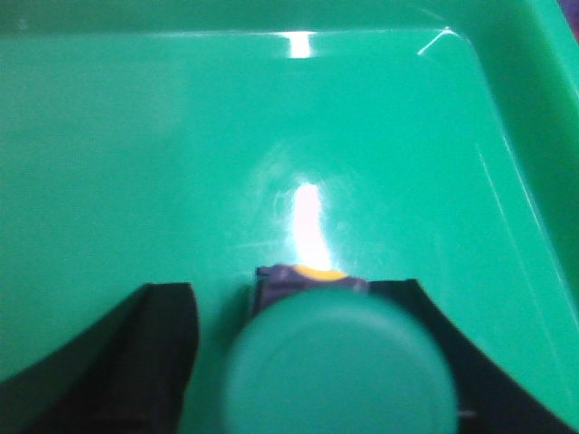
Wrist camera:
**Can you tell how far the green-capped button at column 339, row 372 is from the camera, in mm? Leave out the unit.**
69

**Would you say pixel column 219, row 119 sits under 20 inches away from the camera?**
yes

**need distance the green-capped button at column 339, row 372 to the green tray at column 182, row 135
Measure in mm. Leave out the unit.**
123

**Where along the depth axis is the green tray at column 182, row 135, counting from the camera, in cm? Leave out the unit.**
17.1

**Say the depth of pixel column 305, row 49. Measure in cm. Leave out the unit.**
19.5

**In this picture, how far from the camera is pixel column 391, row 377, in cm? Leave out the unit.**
6.8

